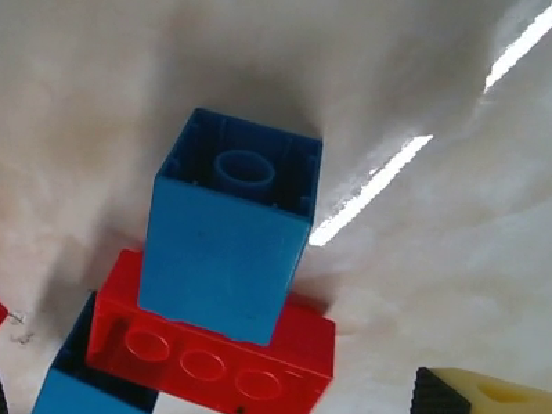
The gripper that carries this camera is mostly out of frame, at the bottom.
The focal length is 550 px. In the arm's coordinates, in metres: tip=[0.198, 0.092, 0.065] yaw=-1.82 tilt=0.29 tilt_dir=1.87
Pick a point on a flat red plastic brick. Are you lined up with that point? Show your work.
Flat red plastic brick: pixel (220, 356)
Spot straight below the gripper: (240, 285)
Offset right in the picture ≈ -0.005 m
Offset up in the picture ≈ -0.035 m
Picture right, in the arm's axes = (cos(yaw), sin(yaw)) = (cos(-1.82), sin(-1.82)) = (-0.247, -0.969)
Picture up, in the arm's axes = (-sin(yaw), cos(yaw)) = (0.969, -0.247)
Move = offset right * picture right + offset up * picture up = -0.005 * (-0.247, -0.969) + (-0.035) * (0.969, -0.247) = (-0.033, 0.013) m
New position = tip + move = (0.198, 0.092) + (-0.033, 0.013) = (0.165, 0.105) m
Distance to move = sqrt((-0.033)^2 + 0.013^2) = 0.035 m
Lined up (within 0.02 m)? 0.035 >= 0.02, so no
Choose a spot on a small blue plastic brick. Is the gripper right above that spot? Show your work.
Small blue plastic brick: pixel (234, 231)
Spot straight below the gripper: (240, 285)
Offset right in the picture ≈ -0.002 m
Offset up in the picture ≈ 0.014 m
Picture right, in the arm's axes = (cos(yaw), sin(yaw)) = (cos(-1.82), sin(-1.82)) = (-0.247, -0.969)
Picture up, in the arm's axes = (-sin(yaw), cos(yaw)) = (0.969, -0.247)
Move = offset right * picture right + offset up * picture up = -0.002 * (-0.247, -0.969) + 0.014 * (0.969, -0.247) = (0.014, -0.002) m
New position = tip + move = (0.198, 0.092) + (0.014, -0.002) = (0.212, 0.090) m
Distance to move = sqrt(0.014^2 + (-0.002)^2) = 0.014 m
Lined up (within 0.02 m)? 0.014 < 0.02, so yes
